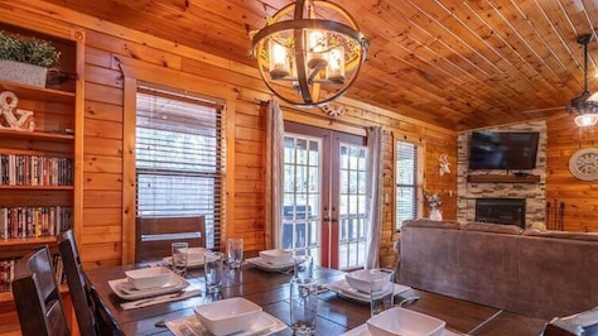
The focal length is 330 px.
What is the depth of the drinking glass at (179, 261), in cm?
183.0
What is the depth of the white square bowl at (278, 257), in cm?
204.1
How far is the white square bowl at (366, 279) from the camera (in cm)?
150.0
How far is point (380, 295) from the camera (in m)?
1.355
